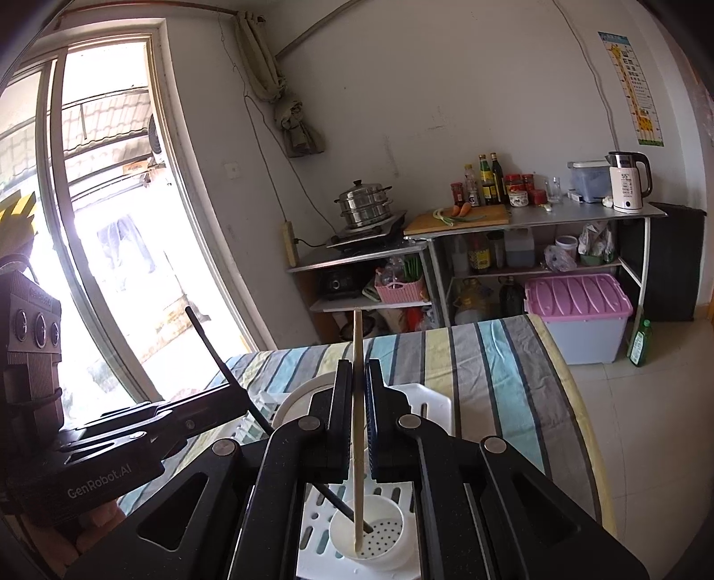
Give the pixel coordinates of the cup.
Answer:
(379,536)

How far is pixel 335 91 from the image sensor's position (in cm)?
127.1

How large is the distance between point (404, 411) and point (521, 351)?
38.4 centimetres

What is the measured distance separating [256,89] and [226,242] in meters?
0.927

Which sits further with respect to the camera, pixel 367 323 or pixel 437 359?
pixel 367 323

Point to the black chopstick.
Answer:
(214, 352)

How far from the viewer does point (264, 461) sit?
0.199 ft

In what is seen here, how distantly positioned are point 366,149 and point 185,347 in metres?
2.913

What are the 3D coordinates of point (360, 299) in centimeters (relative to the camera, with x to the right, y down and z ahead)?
(2.8, -0.1, 141.1)

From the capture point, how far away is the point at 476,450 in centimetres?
6.7

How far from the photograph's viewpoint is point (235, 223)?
45.27 inches

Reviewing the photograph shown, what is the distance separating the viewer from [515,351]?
1.255 feet

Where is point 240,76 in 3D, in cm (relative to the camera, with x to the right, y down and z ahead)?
(-63.4, -123.5, 104.5)

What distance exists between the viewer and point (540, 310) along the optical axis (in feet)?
3.254

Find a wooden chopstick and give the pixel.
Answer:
(357, 357)

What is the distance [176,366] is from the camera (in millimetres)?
2458

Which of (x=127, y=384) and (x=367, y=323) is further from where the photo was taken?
(x=367, y=323)

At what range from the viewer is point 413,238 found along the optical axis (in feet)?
3.566

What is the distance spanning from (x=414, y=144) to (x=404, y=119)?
159 millimetres

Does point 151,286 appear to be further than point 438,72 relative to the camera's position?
Yes
